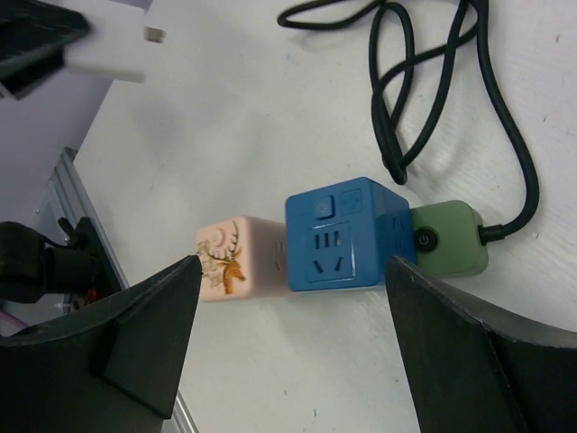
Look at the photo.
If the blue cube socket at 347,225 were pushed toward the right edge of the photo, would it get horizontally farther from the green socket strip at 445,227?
No.
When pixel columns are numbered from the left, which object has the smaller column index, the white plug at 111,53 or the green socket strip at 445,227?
The white plug.
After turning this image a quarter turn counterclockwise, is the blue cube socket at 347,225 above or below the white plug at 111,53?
Above.
